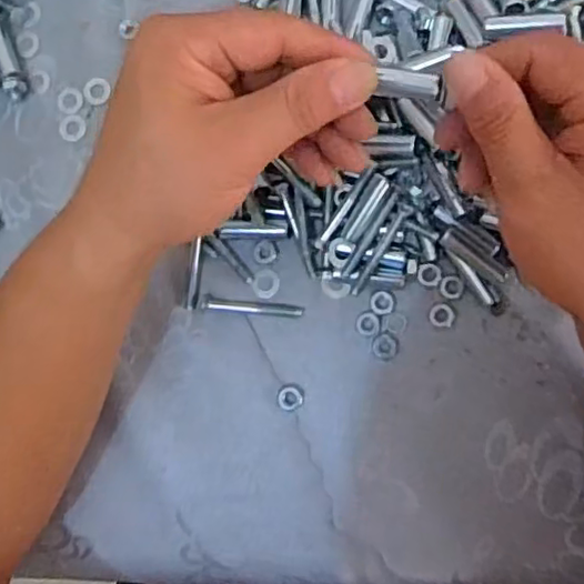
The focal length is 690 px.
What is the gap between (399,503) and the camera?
0.373 m

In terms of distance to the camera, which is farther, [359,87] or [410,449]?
[410,449]

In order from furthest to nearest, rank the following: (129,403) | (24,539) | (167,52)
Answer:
(129,403) > (24,539) > (167,52)

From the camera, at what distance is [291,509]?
379 millimetres

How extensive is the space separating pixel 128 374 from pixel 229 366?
0.058 metres

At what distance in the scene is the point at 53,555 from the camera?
0.393 m

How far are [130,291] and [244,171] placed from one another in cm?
8.3

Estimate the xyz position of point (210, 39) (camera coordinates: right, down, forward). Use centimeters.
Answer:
(-3.0, -9.4, 25.5)

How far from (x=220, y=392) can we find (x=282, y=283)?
0.070 metres

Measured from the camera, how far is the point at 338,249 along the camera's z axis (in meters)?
0.374

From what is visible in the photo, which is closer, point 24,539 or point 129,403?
point 24,539

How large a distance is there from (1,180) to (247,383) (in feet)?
0.634

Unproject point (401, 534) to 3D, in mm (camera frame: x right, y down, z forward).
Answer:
(58, 129, 372)

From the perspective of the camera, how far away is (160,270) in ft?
1.293

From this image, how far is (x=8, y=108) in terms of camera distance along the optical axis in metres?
0.417

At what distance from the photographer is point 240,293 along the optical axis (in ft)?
1.282

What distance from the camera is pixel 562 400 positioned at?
1.188 feet

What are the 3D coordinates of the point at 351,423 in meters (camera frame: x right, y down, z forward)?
(0.032, 0.071, 0.378)

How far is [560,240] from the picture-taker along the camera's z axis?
0.258 metres

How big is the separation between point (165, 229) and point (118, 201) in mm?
23

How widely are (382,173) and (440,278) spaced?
0.065m

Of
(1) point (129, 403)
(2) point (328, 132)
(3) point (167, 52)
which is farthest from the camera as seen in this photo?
(1) point (129, 403)
